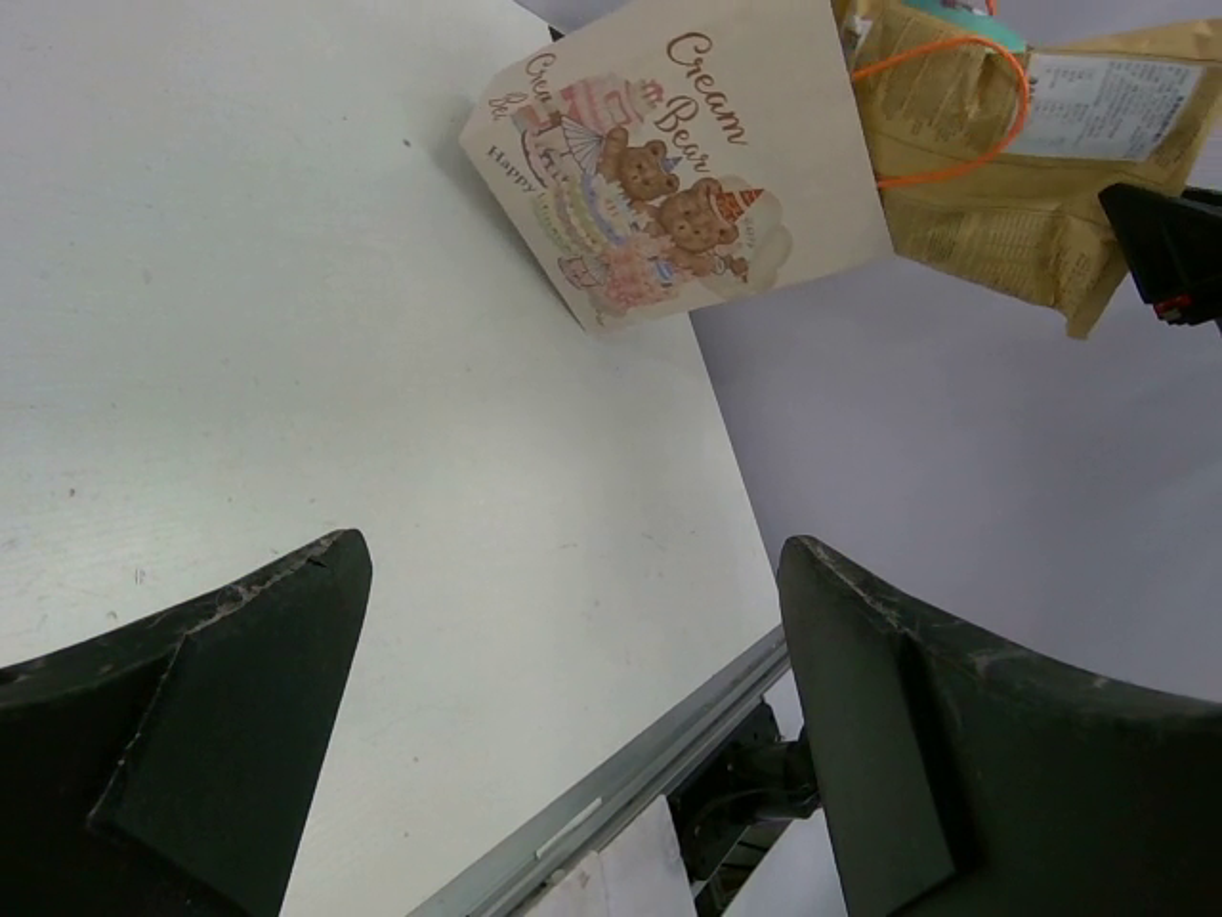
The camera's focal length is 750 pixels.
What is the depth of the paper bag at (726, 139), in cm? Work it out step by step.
Real size ≈ 26.6 cm
Opposite edges: (497, 198), (855, 107)
Size in the image = sqrt((855 - 497)^2 + (198 - 107)^2) = 369 px
Distance = focal length * real size / size in the image = 750 * 26.6 / 369 = 54.1 cm
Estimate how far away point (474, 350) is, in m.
0.555
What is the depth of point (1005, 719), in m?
0.067
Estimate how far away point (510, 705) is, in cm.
48.3
